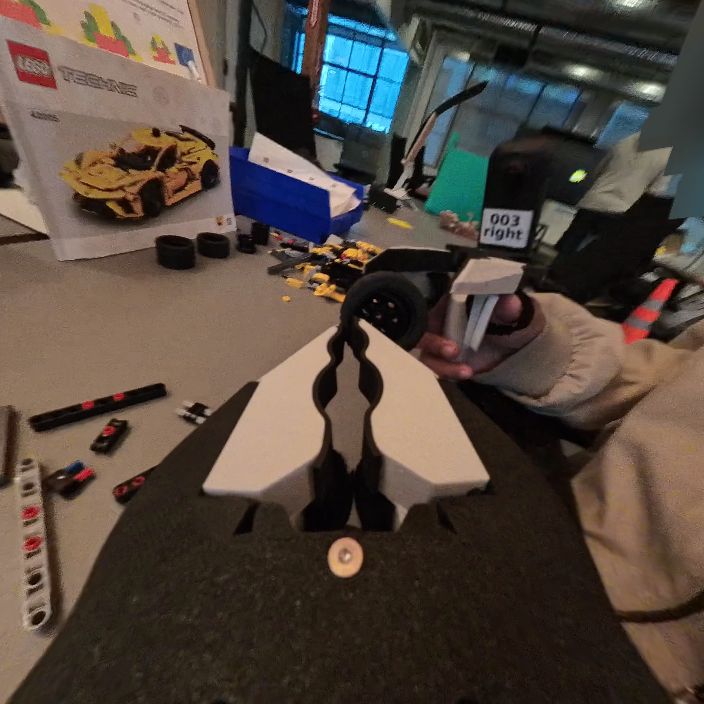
- Which of these two is further from the camera: the point at 575,8, the point at 634,577?
- It's the point at 575,8.
- camera to the point at 552,646 distance pls
Give it in millimeters.
- The camera is 41 mm from the point at 552,646.
- distance from camera to the point at 322,173? Give it in millimeters.
- It's 679 mm away.
- Which of the point at 185,239 or the point at 649,252 is the shorter distance from the camera?
- the point at 185,239
- Measure the straight-line distance from the point at 185,239 to the point at 322,173. Give it in millimeters.
- Best guess: 425 mm.
- Work out how far the point at 292,146 is from the camera's viewpoint. Give it in millimeters.
- Its depth is about 1403 mm.
